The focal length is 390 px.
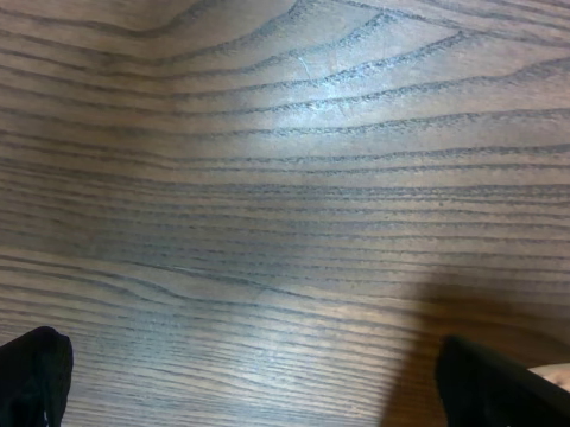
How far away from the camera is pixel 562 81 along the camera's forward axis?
172 mm

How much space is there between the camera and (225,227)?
17.2 cm

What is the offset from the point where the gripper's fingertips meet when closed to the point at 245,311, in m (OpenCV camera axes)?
(-0.010, 0.014, 0.091)

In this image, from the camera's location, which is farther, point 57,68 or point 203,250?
point 203,250

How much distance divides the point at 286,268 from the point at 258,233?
22 millimetres

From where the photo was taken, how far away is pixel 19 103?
145 mm

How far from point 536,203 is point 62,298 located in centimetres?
22.5

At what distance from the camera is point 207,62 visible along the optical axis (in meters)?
0.151

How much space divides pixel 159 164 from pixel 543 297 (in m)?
0.198

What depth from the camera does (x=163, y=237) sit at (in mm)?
170

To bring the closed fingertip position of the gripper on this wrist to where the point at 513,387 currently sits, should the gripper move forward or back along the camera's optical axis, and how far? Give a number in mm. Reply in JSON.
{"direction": "back", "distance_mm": 22}

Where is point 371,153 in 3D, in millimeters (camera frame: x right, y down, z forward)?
(37, -26, 170)

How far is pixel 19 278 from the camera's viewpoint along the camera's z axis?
16.7 centimetres

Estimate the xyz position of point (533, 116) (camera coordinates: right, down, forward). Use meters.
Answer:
(0.107, -0.042, 0.175)

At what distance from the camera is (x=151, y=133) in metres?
0.156

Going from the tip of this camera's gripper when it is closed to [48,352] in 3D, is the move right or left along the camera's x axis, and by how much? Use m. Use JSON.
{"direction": "left", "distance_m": 0.046}

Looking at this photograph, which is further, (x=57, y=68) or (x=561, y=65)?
(x=561, y=65)

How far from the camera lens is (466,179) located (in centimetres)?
18.0

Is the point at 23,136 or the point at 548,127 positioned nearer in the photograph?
the point at 23,136

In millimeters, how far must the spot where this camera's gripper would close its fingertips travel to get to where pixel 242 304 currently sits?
91

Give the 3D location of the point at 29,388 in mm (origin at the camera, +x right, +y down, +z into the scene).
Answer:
(-55, 38, 77)

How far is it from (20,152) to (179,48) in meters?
0.079

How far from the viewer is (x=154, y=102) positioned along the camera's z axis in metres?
0.153

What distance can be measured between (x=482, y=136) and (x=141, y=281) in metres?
0.166

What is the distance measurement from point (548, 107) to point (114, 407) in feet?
0.822
